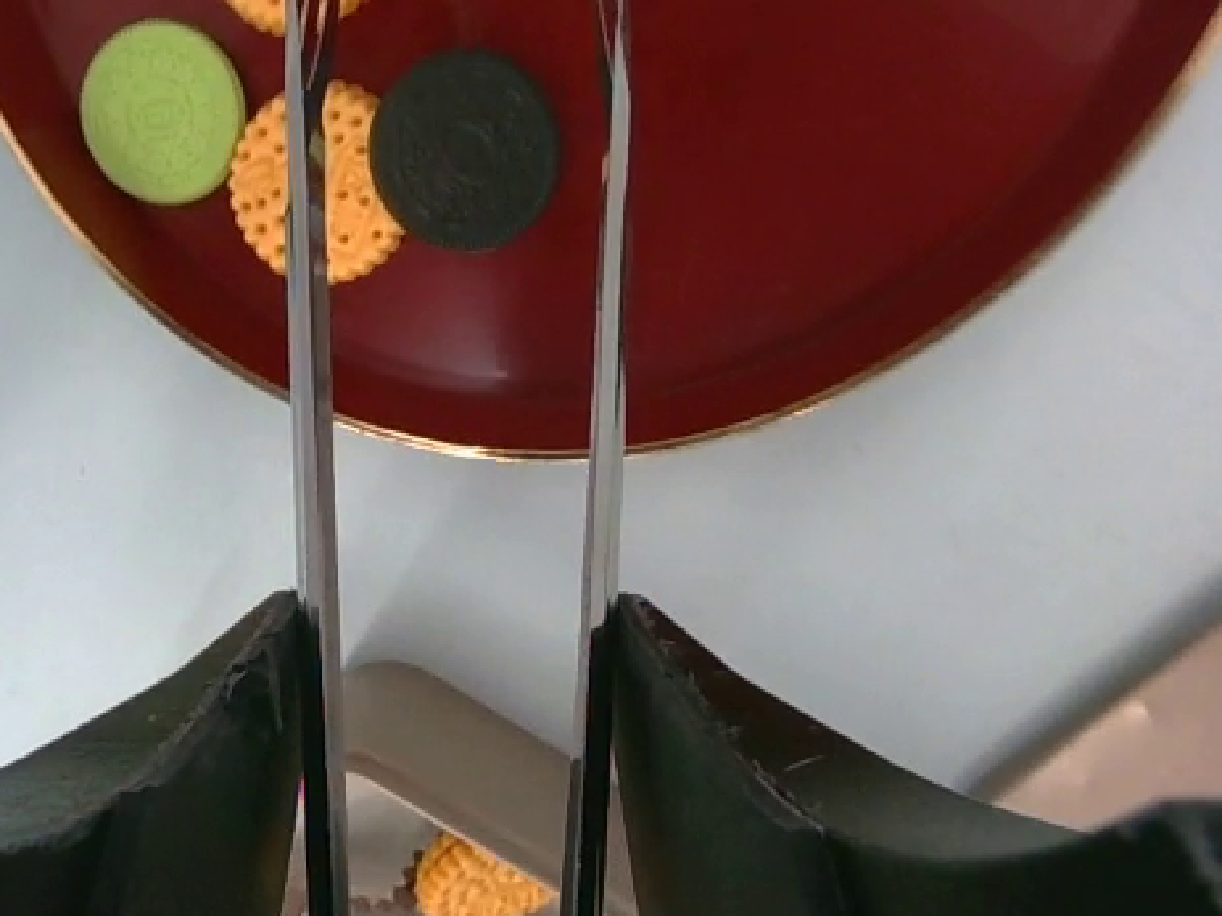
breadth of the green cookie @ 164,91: 43 mm
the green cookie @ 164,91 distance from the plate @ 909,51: 180 mm
